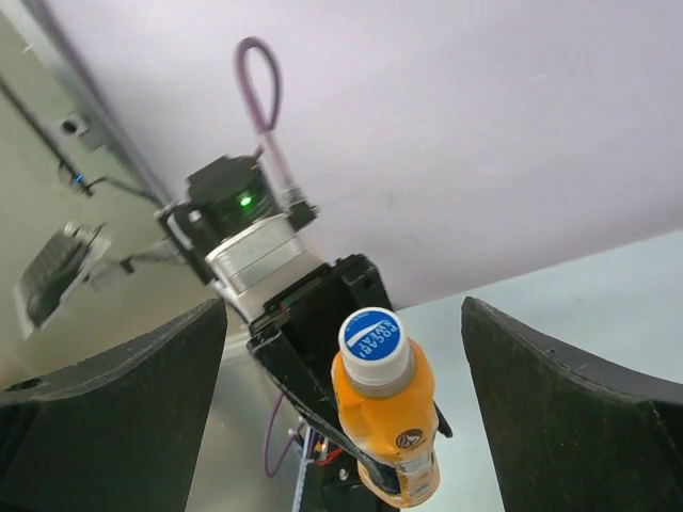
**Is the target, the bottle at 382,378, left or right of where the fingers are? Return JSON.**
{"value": "right"}

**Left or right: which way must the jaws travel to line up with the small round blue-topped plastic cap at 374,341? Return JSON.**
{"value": "right"}

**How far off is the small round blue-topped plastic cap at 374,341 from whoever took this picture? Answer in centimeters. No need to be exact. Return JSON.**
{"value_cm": 19}

